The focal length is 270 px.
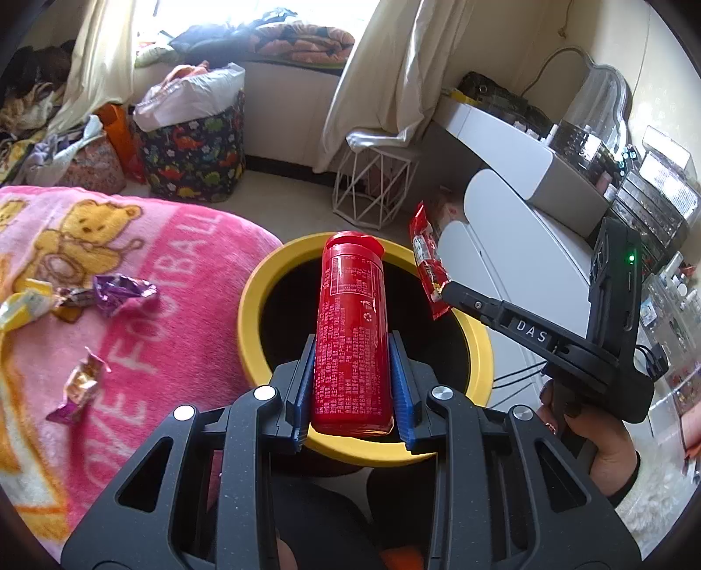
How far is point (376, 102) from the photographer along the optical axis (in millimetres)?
1050

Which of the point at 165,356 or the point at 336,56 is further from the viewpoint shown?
the point at 336,56

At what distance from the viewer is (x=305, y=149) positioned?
134.9 cm

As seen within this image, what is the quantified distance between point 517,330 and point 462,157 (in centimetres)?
142.2

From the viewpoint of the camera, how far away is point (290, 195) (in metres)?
1.349

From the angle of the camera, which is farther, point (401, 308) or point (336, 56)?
point (336, 56)

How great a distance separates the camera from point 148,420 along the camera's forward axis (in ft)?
0.489

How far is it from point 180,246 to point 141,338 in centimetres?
12.7

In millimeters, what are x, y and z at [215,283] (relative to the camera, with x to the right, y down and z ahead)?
(-145, 4, 267)

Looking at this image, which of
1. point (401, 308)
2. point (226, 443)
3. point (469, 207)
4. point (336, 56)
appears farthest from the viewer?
point (336, 56)

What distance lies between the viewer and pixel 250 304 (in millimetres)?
231

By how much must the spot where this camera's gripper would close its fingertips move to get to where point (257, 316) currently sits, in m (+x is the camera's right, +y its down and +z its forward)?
(-0.082, -0.001, 0.098)

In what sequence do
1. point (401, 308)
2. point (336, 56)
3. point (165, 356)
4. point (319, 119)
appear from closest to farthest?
1. point (165, 356)
2. point (401, 308)
3. point (336, 56)
4. point (319, 119)

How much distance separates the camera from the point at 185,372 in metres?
0.195

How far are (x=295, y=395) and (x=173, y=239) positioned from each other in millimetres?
294

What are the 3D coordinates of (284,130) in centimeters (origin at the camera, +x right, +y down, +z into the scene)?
(-35.2, -79.7, 125.7)

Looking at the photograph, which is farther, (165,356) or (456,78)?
(456,78)

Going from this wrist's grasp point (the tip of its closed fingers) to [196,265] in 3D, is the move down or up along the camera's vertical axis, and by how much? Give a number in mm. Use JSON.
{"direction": "up", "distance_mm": 50}

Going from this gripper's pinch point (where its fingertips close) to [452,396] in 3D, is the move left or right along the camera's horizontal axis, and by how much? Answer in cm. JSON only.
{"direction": "right", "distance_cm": 3.3}

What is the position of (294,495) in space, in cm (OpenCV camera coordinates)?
(-4.4, 17.2, 16.1)

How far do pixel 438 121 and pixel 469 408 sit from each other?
127.6cm

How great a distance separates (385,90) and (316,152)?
1.729 ft

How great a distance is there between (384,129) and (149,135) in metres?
1.068

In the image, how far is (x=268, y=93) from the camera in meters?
1.095

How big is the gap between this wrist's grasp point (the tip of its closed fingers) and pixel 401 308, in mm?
261

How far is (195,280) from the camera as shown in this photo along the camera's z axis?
0.256m

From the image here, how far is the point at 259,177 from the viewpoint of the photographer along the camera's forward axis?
138.5cm
